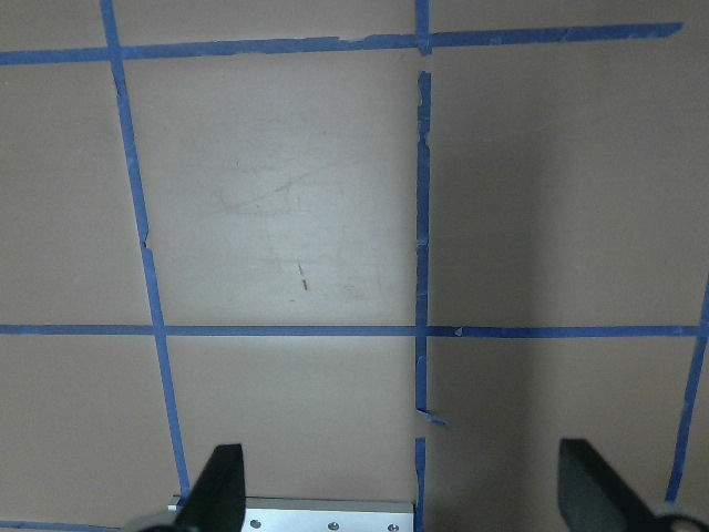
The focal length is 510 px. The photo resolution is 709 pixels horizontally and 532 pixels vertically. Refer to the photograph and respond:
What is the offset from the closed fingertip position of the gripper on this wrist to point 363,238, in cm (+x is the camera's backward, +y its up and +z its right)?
(-27.5, 8.2, -0.7)

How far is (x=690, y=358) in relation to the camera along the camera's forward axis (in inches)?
17.67

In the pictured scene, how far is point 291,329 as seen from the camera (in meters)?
0.47

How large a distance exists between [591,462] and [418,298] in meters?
0.32

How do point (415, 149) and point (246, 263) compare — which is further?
point (246, 263)

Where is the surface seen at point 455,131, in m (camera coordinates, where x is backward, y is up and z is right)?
(-0.402, 0.107, 0.077)

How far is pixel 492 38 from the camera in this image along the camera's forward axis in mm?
378

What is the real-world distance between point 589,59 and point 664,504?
423 millimetres

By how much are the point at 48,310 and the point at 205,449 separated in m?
0.20

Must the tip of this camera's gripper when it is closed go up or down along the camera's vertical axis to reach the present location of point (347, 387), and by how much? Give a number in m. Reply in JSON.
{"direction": "down", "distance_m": 0.054}

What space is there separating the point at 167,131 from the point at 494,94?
260 mm

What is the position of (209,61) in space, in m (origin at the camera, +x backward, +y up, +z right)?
(-0.397, 0.160, -0.114)

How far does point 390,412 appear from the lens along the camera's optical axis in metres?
0.49

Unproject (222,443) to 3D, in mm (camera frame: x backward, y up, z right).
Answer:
(-513, -175, -135)

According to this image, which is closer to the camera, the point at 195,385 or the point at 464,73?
the point at 464,73

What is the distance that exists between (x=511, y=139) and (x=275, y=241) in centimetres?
20.9

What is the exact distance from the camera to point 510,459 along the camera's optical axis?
0.49 metres

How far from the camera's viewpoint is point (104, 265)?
1.504 feet

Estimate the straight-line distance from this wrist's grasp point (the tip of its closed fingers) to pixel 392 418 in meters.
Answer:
0.34

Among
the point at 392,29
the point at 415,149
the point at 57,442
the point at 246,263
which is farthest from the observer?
the point at 57,442

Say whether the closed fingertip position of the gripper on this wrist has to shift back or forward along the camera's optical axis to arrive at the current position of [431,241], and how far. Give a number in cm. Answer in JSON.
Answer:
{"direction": "forward", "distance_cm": 27.1}

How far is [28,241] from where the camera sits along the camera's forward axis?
456 mm

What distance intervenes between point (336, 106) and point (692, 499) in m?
0.50

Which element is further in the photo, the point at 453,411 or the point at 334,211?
the point at 453,411

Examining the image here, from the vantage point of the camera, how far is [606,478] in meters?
0.12

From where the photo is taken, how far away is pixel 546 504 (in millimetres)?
509

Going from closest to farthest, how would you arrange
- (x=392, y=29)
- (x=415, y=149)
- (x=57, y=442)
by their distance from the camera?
(x=392, y=29)
(x=415, y=149)
(x=57, y=442)
